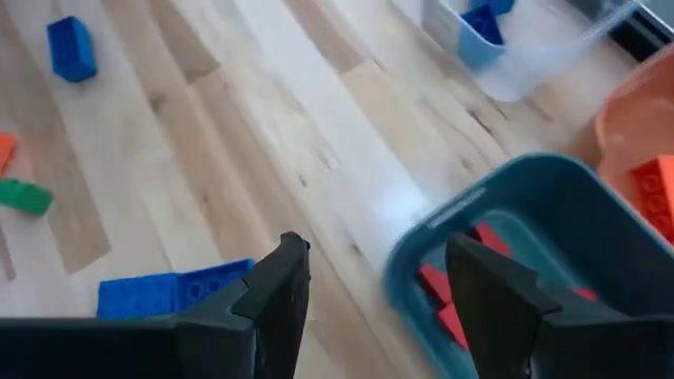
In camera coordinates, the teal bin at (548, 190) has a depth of 23.5 cm.
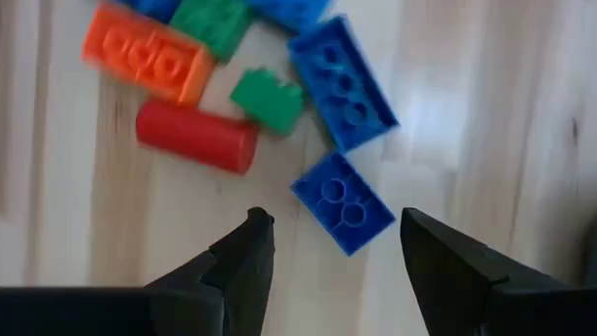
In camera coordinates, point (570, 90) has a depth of 16.8 cm.
